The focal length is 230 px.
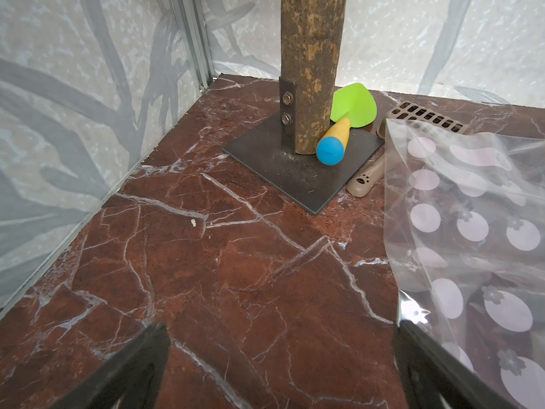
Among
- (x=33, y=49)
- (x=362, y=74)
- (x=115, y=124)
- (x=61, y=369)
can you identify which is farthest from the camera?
(x=362, y=74)

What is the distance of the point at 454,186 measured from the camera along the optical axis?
20.6 centimetres

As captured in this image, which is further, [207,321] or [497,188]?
[497,188]

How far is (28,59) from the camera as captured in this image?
0.216 metres

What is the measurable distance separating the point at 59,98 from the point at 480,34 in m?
0.523

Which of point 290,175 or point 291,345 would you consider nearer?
point 291,345

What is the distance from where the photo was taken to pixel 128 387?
75 mm

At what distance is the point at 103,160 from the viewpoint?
0.984 feet

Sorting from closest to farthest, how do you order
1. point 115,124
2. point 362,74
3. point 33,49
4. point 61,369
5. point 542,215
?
1. point 61,369
2. point 542,215
3. point 33,49
4. point 115,124
5. point 362,74

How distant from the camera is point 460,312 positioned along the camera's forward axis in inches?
5.91

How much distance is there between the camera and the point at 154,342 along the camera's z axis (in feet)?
0.290

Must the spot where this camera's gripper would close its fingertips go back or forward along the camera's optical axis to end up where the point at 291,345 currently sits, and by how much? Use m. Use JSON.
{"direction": "forward", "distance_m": 0.058}

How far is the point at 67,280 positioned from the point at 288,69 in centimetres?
24.4

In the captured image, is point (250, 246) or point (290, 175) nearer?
point (250, 246)

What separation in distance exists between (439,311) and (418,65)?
354 mm

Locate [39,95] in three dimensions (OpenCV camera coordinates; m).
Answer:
(-0.224, -0.098, 0.228)

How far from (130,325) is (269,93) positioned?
0.328m

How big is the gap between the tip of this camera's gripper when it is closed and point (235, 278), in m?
0.094

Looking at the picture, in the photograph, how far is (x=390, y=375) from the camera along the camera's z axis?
0.140 m

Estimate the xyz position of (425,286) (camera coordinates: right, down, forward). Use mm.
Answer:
(107, 53, 156)

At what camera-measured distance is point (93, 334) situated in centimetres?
16.4

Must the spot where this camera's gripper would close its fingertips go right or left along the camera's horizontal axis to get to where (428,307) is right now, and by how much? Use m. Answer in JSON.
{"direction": "right", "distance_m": 0.101}

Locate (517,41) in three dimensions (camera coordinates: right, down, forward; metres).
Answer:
(0.334, -0.207, 0.297)

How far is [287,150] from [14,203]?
0.269 m

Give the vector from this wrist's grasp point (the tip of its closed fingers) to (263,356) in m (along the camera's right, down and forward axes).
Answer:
(-0.009, 0.043, 0.055)

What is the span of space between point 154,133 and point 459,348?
1.403ft

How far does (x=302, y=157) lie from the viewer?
10.17 inches
